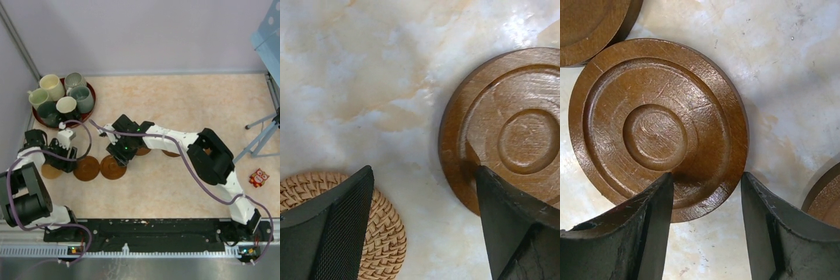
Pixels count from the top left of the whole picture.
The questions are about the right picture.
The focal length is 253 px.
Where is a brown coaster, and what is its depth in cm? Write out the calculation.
Position in the image: (658, 125)
Endpoints: (570, 99), (746, 155)
Span in the image = √((746 − 570)² + (155 − 99)²) = 185 px
True span ≈ 10.8 cm
Distance from the camera = focal length × true span / span in the image = 253 × 10.8 / 185 = 14.8 cm
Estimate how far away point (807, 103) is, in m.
0.130
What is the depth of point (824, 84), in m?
0.126
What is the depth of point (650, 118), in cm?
14.8
